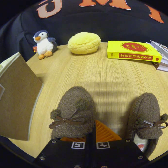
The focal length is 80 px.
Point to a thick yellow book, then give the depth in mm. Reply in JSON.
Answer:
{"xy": [133, 51], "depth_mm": 277}

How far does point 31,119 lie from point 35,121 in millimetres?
19

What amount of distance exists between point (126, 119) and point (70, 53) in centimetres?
43.9

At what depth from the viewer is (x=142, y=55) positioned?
10.23 inches

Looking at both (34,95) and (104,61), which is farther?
(104,61)

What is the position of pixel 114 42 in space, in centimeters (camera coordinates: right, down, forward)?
(16.7, -28.0, 38.1)

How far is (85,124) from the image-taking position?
0.339 feet

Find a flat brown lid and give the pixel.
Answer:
[10,102]

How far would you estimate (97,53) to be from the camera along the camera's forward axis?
38.5 cm

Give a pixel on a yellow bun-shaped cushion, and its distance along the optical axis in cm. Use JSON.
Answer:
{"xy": [84, 43], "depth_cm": 32.0}

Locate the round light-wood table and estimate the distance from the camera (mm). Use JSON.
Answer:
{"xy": [104, 78], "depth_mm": 272}

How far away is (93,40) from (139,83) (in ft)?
0.944

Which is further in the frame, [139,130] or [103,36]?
[103,36]

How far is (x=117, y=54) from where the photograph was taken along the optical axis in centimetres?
30.8

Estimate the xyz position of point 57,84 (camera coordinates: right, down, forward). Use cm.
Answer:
(-9.7, 0.1, 28.8)

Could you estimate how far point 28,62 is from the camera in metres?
0.495

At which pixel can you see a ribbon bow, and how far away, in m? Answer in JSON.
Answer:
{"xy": [64, 121], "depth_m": 0.104}

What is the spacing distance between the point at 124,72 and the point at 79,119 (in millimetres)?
257

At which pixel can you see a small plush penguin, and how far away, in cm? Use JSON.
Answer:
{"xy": [43, 44], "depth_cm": 40.2}

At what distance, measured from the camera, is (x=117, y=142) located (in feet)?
0.187

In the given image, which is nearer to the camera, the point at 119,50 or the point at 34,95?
the point at 34,95

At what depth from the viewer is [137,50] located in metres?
0.279

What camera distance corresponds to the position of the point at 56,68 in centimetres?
35.9
